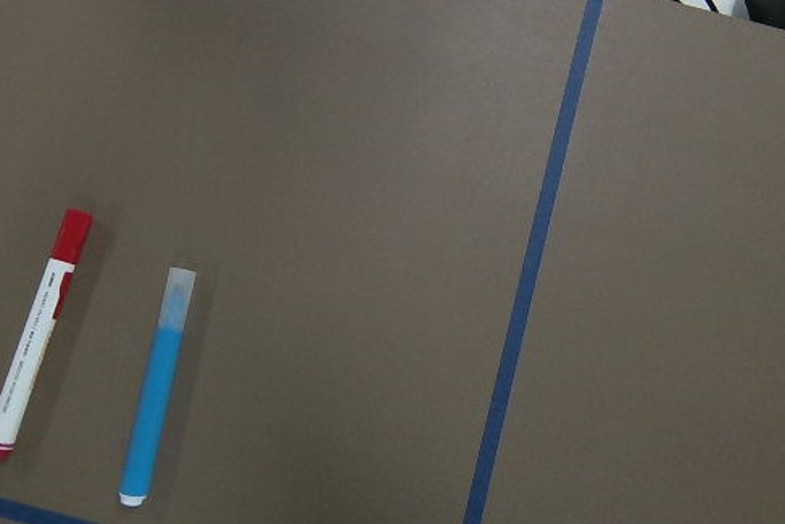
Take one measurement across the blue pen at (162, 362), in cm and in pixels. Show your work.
True span ≈ 13.4 cm
Opposite edges: (130, 507), (184, 270)
Span in the image = √((184 − 130)² + (507 − 270)²) = 243 px
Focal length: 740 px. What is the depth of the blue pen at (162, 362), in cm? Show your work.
Depth = focal length × true span / span in the image = 740 × 13.4 / 243 = 40.8 cm
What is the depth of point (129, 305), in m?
0.44
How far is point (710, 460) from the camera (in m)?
0.44
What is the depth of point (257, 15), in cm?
47.1
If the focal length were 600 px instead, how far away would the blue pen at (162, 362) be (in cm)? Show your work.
Depth = focal length × true span / span in the image = 600 × 13.4 / 243 = 33.1 cm
